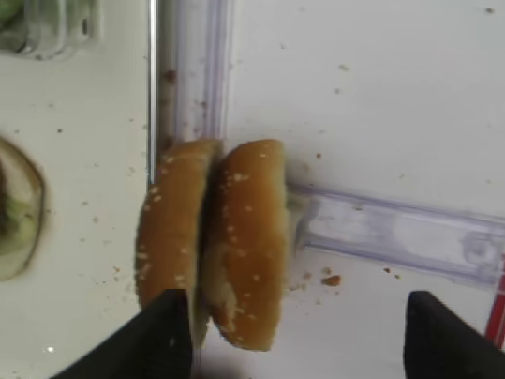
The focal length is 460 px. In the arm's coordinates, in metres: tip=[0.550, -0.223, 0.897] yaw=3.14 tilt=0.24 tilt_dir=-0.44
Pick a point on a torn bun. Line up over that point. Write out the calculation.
Torn bun: pixel (245, 260)
Spot straight below the gripper: (348, 199)
Error right in the image ≈ -0.028 m
Error up in the image ≈ -0.001 m
Image right, in the arm's axes = (cos(yaw), sin(yaw)) = (cos(3.14), sin(3.14)) = (-1.000, 0.002)
Image up, in the arm's axes = (-sin(yaw), cos(yaw)) = (-0.002, -1.000)
Move = error right · image right + error up · image up = -0.028 · (-1.000, 0.002) + (-0.001) · (-0.002, -1.000) = (0.028, 0.001) m
Goal = tip + move = (0.550, -0.223) + (0.028, 0.001) = (0.578, -0.222) m
Length of the move = √(0.028² + 0.001²) = 0.028 m
Already lined up (within 0.02 m)? 0.028 ≥ 0.02, so no
